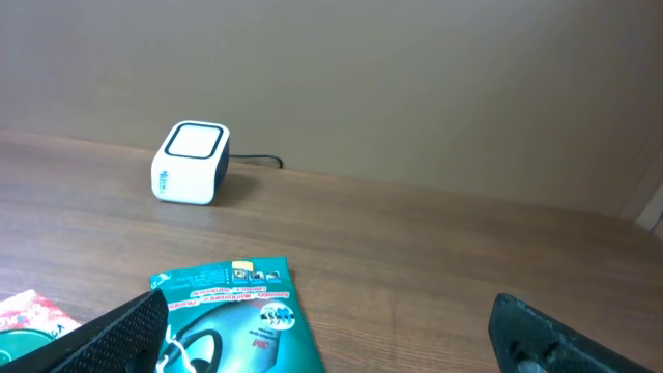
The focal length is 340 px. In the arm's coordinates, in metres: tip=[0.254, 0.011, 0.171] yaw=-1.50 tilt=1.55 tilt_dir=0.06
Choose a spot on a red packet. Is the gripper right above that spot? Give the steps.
Red packet: at (26, 312)
Spot straight below the gripper: below the picture
Gap right in the picture ≈ -0.213 m
Gap up in the picture ≈ 0.115 m
Picture right, in the arm's axes = (cos(yaw), sin(yaw)) = (cos(-1.50), sin(-1.50)) = (0.071, -0.997)
Picture up, in the arm's axes = (-sin(yaw), cos(yaw)) = (0.997, 0.071)
Move = gap right * picture right + gap up * picture up = -0.213 * (0.071, -0.997) + 0.115 * (0.997, 0.071) = (0.100, 0.221) m
Target = tip + move = (0.254, 0.011) + (0.100, 0.221) = (0.354, 0.232) m
Distance to move = sqrt(0.100^2 + 0.221^2) = 0.243 m
Lined up (within 0.02 m)? 0.243 >= 0.02, so no
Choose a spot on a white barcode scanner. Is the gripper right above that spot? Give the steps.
White barcode scanner: at (189, 163)
Spot straight below the gripper: below the picture
Gap right in the picture ≈ -0.184 m
Gap up in the picture ≈ 0.367 m
Picture right, in the arm's axes = (cos(yaw), sin(yaw)) = (cos(-1.50), sin(-1.50)) = (0.071, -0.997)
Picture up, in the arm's axes = (-sin(yaw), cos(yaw)) = (0.997, 0.071)
Move = gap right * picture right + gap up * picture up = -0.184 * (0.071, -0.997) + 0.367 * (0.997, 0.071) = (0.353, 0.210) m
Target = tip + move = (0.254, 0.011) + (0.353, 0.210) = (0.607, 0.221) m
Distance to move = sqrt(0.353^2 + 0.210^2) = 0.411 m
Lined up (within 0.02 m)? 0.411 >= 0.02, so no
